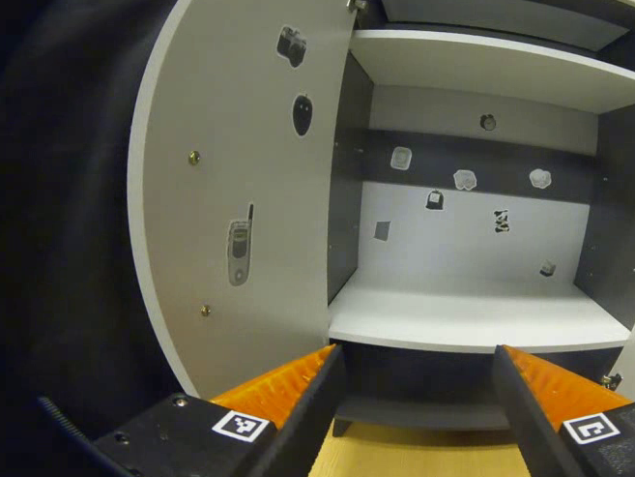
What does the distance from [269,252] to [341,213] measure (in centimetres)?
27.0

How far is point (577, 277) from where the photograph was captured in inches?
18.55

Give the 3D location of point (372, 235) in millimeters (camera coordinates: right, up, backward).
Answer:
(119, 7, -660)

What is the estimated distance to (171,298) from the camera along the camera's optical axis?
15.6 centimetres

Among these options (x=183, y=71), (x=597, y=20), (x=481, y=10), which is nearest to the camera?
(x=183, y=71)

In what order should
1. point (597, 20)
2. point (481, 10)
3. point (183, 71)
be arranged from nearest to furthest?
point (183, 71), point (597, 20), point (481, 10)

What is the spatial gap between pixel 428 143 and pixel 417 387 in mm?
542

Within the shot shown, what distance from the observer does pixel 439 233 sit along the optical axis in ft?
1.971

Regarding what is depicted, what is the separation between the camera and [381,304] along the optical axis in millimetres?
486

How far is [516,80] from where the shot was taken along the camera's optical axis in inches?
14.71

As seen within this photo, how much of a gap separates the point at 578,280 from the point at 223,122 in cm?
68.4

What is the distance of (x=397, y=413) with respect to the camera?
428 millimetres

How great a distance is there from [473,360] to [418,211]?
379 mm

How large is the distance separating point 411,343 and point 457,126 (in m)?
0.475

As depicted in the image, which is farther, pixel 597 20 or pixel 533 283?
pixel 533 283

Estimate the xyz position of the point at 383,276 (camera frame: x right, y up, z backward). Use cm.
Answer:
(13.5, -9.1, -63.3)

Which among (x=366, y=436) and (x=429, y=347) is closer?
(x=429, y=347)

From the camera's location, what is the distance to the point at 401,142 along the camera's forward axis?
23.13 inches

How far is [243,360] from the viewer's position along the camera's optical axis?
22.5cm

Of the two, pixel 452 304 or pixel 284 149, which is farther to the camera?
pixel 452 304

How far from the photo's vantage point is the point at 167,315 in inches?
6.00

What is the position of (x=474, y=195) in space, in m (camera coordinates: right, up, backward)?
(0.310, 0.097, -0.554)
